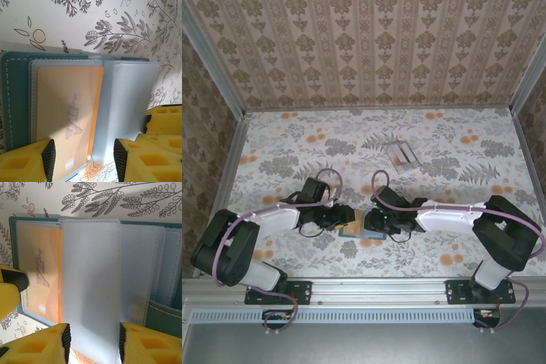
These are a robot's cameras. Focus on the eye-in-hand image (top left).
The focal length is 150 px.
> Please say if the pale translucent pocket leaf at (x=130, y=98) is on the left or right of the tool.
Right!
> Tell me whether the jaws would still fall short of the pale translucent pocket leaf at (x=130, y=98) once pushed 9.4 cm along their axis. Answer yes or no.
No
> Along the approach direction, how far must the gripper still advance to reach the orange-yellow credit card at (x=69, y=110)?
Roughly 1.3 cm ahead of the tips.
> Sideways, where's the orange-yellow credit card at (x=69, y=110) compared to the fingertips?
Should be 1.0 cm to the left.
